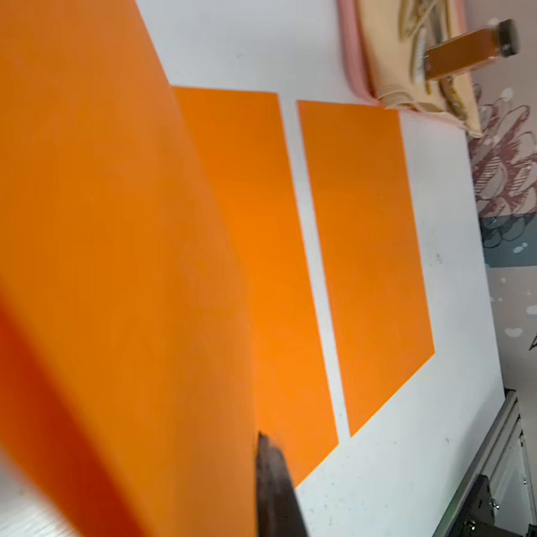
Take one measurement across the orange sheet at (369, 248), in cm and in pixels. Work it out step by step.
Physical size ≈ 29.3 cm
Edges: (347, 105), (393, 393)
Apparent size = √((393 - 347)² + (393 - 105)²) = 292 px
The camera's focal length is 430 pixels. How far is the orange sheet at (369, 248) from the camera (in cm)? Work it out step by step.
Distance from the camera = focal length · physical size / apparent size = 430 · 29.3 / 292 = 43.1 cm
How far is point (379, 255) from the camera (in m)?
0.461
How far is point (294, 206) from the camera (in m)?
0.366
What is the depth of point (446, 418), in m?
0.546
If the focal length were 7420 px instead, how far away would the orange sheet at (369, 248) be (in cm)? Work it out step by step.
Distance from the camera = focal length · physical size / apparent size = 7420 · 29.3 / 292 = 744.5 cm
